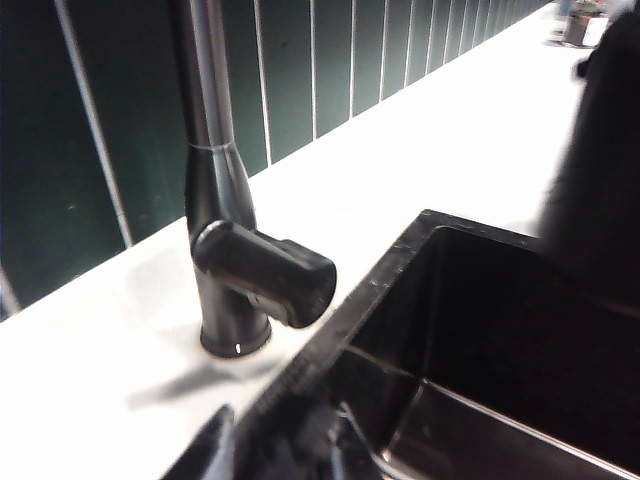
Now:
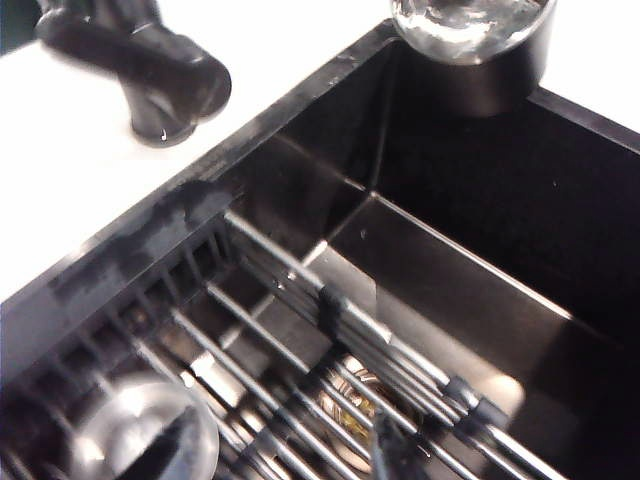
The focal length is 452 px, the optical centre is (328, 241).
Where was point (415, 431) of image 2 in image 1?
out of view
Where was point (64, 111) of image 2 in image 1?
[122, 334]
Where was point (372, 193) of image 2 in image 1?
[423, 380]
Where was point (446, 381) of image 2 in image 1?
out of view
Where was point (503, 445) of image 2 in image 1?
out of view
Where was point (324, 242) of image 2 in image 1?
[387, 451]
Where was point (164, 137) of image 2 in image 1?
[238, 347]
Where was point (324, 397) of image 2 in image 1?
out of view
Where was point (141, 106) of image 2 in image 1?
[220, 314]
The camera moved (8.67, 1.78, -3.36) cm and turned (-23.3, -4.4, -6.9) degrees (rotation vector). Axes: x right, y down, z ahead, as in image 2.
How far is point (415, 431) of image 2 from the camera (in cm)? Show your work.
In image 1: out of view, so can't triangulate
Depth ≈ 29.8 cm
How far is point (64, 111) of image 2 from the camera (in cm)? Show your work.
In image 1: (122, 334)
Lens distortion: small
With the camera's turn undone = (122, 334) rotated by (23.3, 4.4, 6.9) degrees = (163, 125)
Parallax in x = 163 − 64 = 99 px
Pixels from centre = 163 − 328 = -165 px
Depth = (focal length × move right − pixels from centre × move ahead) ÷ parallax = (452 × 8.67 − (-165) × (-3.36)) ÷ 99 = (3918.84 − 554.4) ÷ 99 = 3364.44 ÷ 99 = 34.0 cm
